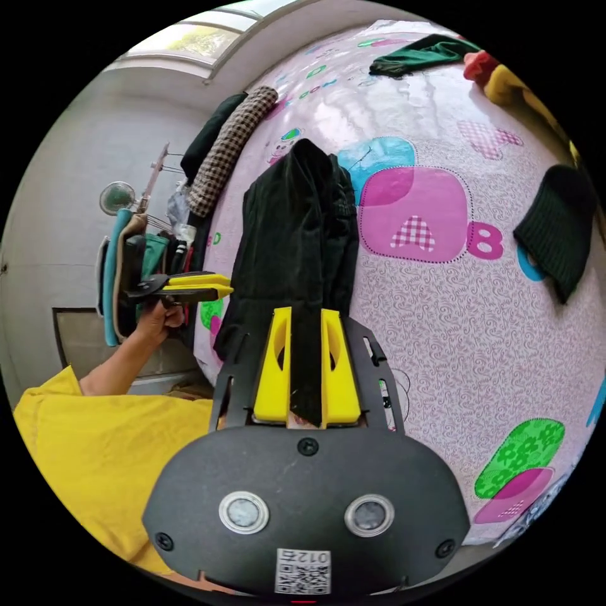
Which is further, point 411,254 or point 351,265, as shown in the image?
point 351,265

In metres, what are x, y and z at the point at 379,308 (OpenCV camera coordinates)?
(0.085, 0.001, 0.191)

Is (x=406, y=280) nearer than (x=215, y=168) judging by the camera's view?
Yes

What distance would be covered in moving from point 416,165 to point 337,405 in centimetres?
26.7

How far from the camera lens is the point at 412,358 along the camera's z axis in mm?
164

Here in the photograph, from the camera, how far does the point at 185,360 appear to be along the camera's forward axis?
6.478 ft

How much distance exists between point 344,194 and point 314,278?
11.9 cm

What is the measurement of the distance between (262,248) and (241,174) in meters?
0.42

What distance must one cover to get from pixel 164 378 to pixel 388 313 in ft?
8.48

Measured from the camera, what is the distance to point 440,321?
147 mm

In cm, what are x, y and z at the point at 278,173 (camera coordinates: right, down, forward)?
(-3.6, -18.1, 19.8)

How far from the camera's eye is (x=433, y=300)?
152 millimetres

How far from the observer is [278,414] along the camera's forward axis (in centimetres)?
5.8

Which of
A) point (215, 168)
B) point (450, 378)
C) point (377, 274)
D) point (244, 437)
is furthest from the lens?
point (215, 168)

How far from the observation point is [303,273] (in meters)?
0.18

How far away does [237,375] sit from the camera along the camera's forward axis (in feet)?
0.24

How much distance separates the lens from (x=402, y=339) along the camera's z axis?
0.567 feet

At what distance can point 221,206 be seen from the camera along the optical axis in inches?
20.40

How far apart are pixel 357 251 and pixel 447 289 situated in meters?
0.11

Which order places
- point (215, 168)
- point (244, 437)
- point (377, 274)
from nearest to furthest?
point (244, 437) < point (377, 274) < point (215, 168)

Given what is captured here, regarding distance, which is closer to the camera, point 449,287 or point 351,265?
point 449,287

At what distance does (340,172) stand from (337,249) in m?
0.11

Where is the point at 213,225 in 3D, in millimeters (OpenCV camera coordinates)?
(-336, -302, 556)
